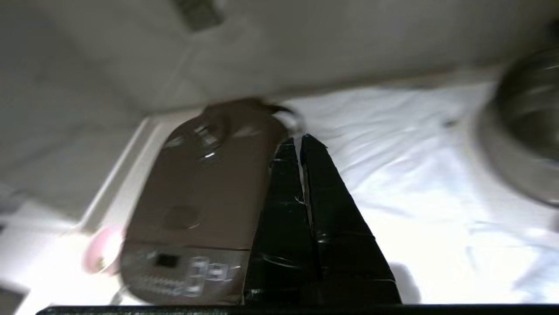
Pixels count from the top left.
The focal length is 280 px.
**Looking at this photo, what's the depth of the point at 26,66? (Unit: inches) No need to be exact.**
about 26 in

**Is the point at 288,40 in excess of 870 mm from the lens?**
no

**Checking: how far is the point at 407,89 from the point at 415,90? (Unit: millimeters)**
about 16 mm

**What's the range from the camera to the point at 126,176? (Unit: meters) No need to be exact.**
about 0.89 m

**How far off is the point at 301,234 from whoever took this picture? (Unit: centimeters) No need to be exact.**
about 8 cm

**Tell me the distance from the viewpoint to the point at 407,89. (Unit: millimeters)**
about 607 mm

